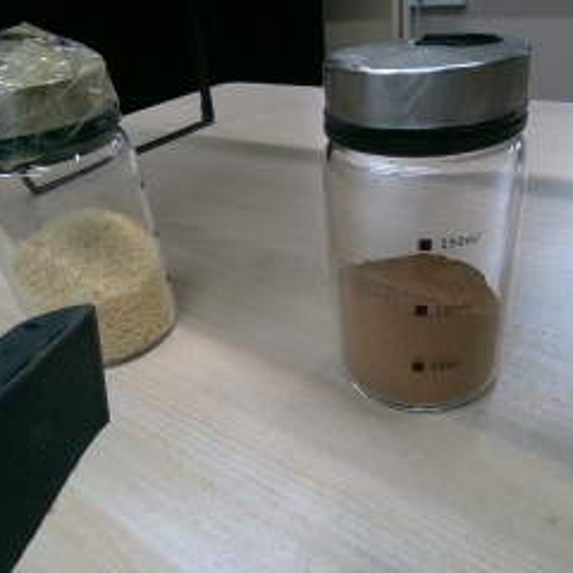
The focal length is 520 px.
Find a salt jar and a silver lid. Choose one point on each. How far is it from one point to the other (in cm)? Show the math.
Salt jar: pixel (27, 101), depth: about 15.6 cm
Silver lid: pixel (442, 79), depth: about 11.8 cm
Gap across the image: about 11.6 cm
Depth gap = 15.6 - 11.8 = 3.8 cm
Total distance = sqrt(gap across the image^2 + depth gap^2) = sqrt(11.6^2 + 3.8^2) = 12.2 cm
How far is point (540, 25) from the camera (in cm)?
142.7
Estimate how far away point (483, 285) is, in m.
0.149
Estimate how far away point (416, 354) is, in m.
0.160
